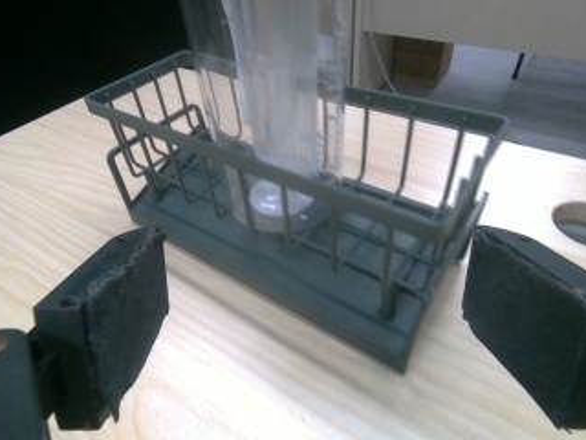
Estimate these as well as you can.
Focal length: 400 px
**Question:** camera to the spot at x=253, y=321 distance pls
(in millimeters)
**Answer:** 241 mm

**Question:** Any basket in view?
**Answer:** yep

